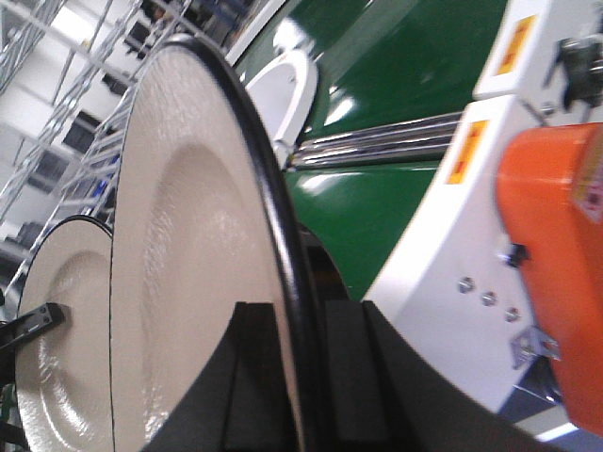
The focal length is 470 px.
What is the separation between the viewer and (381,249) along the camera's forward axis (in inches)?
24.38

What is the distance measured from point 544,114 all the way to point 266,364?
51.1cm

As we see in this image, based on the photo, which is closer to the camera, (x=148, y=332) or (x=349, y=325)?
(x=349, y=325)

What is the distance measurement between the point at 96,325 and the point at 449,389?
1.163 feet

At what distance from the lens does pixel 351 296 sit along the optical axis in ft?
2.005

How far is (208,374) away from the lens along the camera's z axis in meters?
0.087

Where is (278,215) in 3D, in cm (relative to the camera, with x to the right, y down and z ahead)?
(-0.5, 0.1, 10.7)

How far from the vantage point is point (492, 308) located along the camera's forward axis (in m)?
0.477

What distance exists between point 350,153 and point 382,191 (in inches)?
6.49

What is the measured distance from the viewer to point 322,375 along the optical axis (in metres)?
0.092

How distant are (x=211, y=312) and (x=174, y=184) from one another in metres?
0.055

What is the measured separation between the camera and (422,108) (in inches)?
27.65

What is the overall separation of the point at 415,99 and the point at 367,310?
66.8cm

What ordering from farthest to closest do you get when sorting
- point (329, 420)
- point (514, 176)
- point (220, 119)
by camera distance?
point (514, 176)
point (220, 119)
point (329, 420)

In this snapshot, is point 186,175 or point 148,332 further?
point 148,332

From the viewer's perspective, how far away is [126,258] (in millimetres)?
230

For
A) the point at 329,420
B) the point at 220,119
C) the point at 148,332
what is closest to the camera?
the point at 329,420

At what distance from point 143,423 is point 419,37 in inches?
29.05

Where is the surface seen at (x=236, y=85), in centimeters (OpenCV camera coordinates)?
(-1.6, -3.0, 11.3)

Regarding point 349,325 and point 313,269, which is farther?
point 313,269

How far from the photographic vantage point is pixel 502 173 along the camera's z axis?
0.460 meters

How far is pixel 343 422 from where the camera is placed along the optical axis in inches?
3.05

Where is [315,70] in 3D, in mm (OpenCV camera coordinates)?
(32, -327, 1094)
